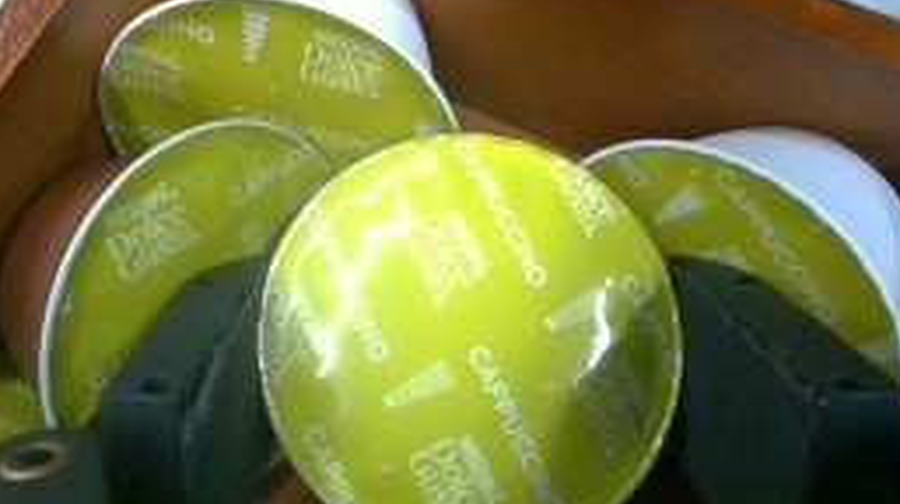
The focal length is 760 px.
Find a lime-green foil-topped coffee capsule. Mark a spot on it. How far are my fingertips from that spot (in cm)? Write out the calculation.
Where the fingertips would meet: pixel (461, 316), depth ≈ 11.4 cm
Lime-green foil-topped coffee capsule: pixel (471, 316), depth ≈ 8.3 cm
Forward = object depth - fingertip depth = 8.3 - 11.4 = -3.1 cm
Right of the fingertips ≈ -0.1 cm
Down from the fingertips ≈ -0.2 cm
Straight-line distance = √(forward² + right² + down²) = √((-3.1)² + (-0.1)² + (-0.2)²) = 3.1 cm
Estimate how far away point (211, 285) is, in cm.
8.4
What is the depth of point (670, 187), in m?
0.087
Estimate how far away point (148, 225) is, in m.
0.088
